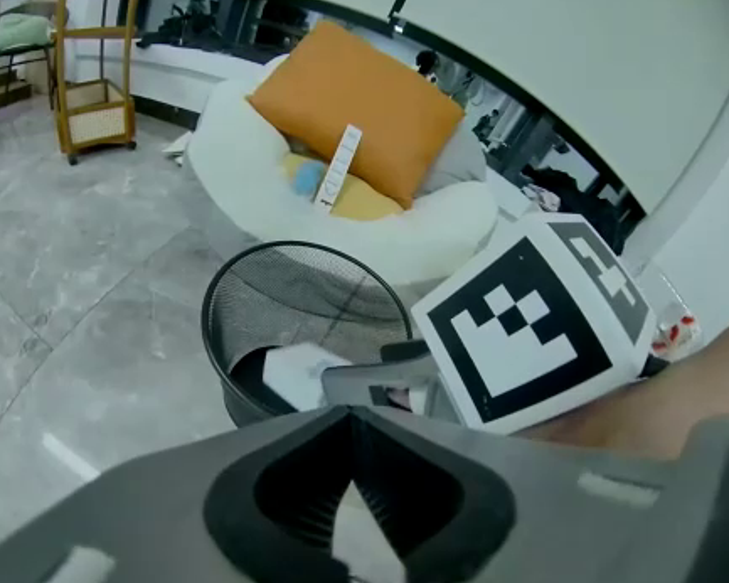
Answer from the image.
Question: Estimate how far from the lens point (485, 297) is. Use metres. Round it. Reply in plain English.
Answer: Measured from the camera, point (485, 297) is 0.09 metres away.

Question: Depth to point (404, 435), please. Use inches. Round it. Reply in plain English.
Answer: The depth of point (404, 435) is 3 inches.

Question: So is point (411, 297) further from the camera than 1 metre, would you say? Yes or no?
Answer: No.

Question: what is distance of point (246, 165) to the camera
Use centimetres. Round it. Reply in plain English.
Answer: The distance from the camera to point (246, 165) is 49 centimetres.

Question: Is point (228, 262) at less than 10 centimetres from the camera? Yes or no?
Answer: No.

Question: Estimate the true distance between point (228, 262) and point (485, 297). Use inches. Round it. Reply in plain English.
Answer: A string stretched from point (228, 262) to point (485, 297) would measure 10 inches.

